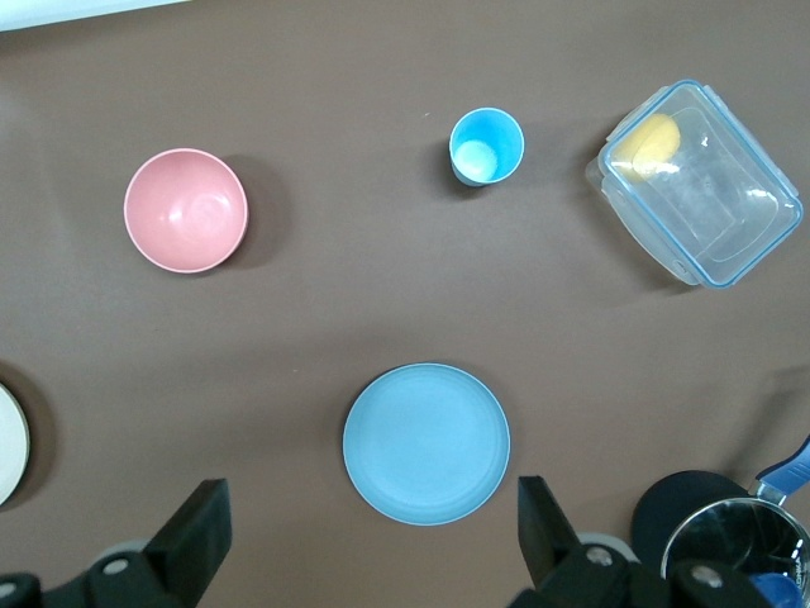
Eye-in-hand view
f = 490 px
forward fingertip travel left to the light blue plate at (425, 436) (centimeters) ... 42.2
the light blue plate at (425, 436) sideways distance from gripper (centimeters; count left as positive) ... -3.6
